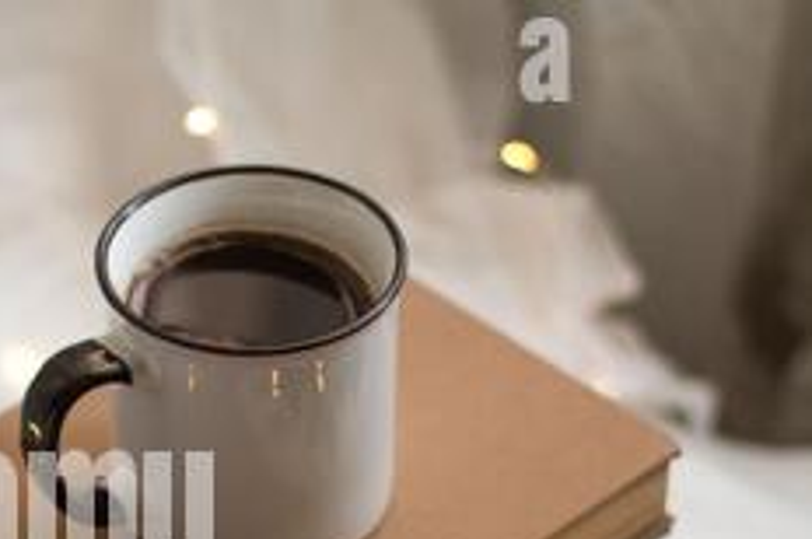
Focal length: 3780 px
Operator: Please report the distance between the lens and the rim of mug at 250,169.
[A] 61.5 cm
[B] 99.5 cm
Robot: B
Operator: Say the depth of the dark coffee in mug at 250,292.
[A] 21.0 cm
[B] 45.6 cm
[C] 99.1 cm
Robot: C
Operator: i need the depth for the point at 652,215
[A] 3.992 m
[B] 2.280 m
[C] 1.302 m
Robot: C
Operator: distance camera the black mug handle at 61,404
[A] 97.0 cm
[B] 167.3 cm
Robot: A
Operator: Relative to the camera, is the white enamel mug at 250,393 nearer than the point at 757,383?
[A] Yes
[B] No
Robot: A
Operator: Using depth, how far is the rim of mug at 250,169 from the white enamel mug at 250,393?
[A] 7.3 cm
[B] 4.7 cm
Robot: A
